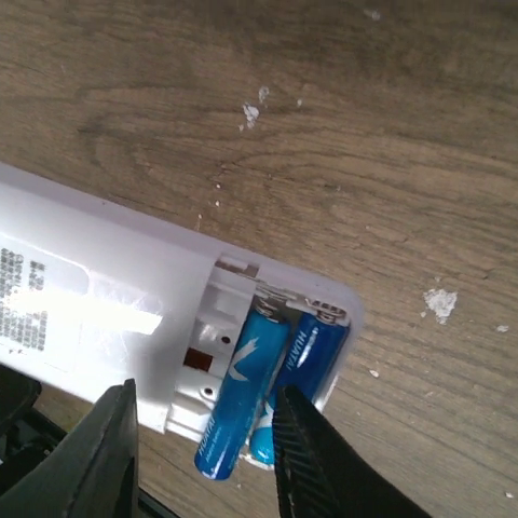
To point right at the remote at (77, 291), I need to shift 3.4 cm left and 2.2 cm up.
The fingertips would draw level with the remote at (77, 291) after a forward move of 1.5 cm.
